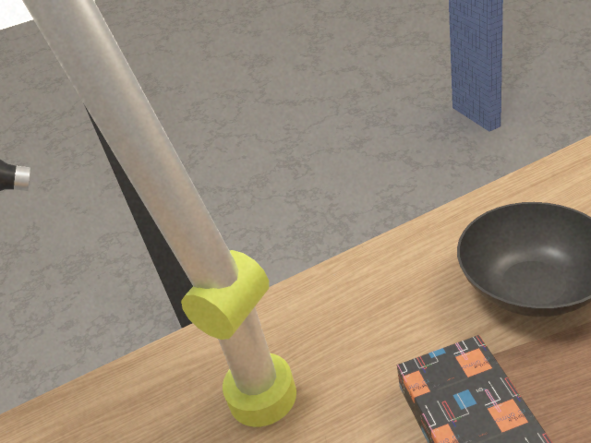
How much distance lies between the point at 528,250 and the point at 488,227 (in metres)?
0.054

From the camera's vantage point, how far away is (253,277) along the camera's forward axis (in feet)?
1.877

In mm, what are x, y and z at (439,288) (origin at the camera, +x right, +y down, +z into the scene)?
(164, 77, 749)

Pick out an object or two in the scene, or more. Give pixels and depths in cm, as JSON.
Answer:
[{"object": "bowl", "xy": [537, 257], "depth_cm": 75.0}]

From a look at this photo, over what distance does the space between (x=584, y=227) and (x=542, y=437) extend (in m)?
0.275

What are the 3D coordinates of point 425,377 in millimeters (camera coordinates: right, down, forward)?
(121, 147, 614)

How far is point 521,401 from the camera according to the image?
576mm

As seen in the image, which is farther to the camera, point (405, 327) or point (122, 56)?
point (405, 327)

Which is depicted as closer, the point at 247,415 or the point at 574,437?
the point at 574,437

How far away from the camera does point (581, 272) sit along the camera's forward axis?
0.713m

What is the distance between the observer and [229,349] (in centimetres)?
60.0

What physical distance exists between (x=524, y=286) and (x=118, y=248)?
1.866 meters

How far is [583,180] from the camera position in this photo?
84.7 cm

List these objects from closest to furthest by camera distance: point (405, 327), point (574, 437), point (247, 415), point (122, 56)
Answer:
1. point (122, 56)
2. point (574, 437)
3. point (247, 415)
4. point (405, 327)

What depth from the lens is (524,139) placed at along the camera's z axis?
243.2 centimetres

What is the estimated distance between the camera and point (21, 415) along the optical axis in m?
0.721

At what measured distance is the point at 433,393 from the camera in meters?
0.599

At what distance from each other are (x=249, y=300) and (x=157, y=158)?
0.149 m
